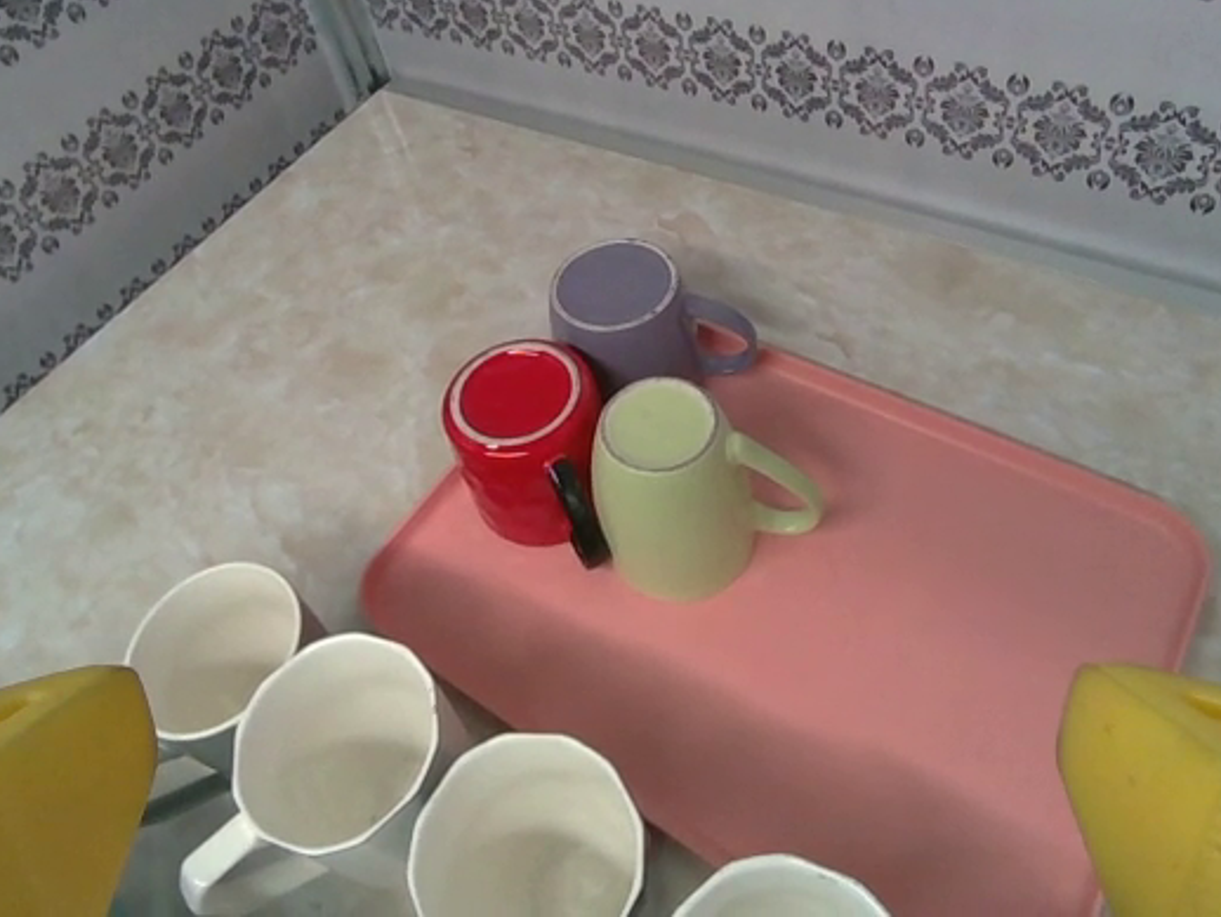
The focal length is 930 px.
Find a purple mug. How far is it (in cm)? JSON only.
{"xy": [637, 309], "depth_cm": 51.0}
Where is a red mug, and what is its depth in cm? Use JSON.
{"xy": [526, 434], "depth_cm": 46.9}
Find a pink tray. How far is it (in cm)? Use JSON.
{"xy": [955, 588], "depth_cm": 47.0}
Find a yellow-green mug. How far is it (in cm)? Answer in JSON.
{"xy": [672, 482], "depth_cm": 42.5}
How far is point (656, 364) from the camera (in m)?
0.525
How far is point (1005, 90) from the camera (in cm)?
57.7
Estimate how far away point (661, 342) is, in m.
0.517
